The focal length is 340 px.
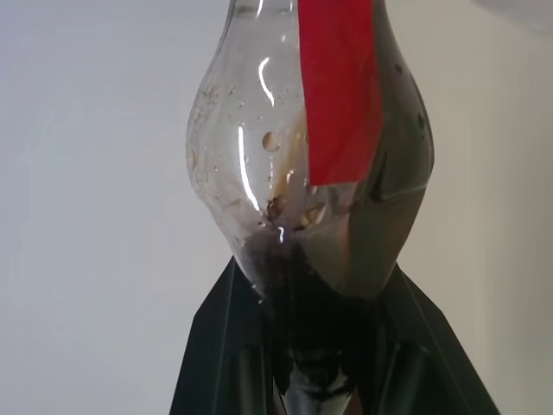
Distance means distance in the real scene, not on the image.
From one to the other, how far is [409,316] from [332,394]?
0.025 m

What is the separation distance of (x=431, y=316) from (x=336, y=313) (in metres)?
0.019

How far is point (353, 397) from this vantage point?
0.074 metres

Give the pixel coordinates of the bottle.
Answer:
(311, 174)

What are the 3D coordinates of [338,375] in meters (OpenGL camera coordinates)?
(0.013, -0.034, -0.070)

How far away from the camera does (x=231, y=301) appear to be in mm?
65

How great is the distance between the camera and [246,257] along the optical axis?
63 millimetres

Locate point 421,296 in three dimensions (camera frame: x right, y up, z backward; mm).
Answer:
(29, -18, -69)

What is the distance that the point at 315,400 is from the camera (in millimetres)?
73

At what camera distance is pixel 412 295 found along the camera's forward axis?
6.8cm

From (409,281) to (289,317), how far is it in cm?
2.8

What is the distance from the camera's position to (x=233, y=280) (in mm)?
70

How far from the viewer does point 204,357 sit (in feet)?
0.192

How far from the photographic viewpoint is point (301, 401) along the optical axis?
74 mm
